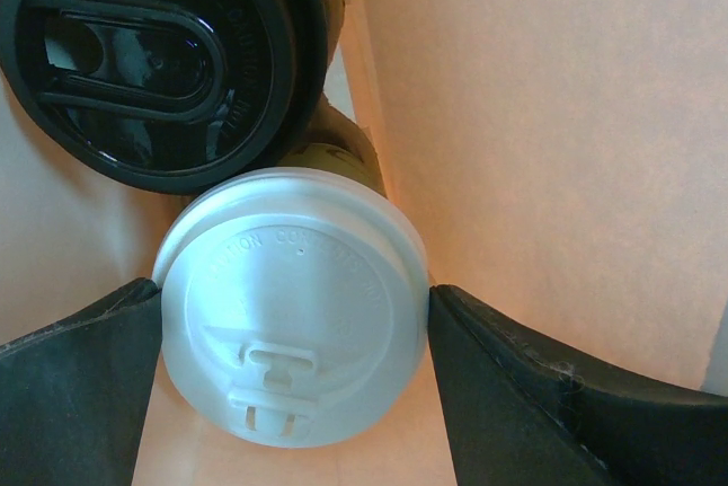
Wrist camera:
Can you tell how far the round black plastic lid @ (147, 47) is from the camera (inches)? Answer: 5.0
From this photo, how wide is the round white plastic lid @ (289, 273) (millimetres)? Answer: 75
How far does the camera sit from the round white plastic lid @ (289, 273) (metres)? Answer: 0.131
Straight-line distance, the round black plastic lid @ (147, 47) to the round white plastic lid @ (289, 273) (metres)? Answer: 0.070
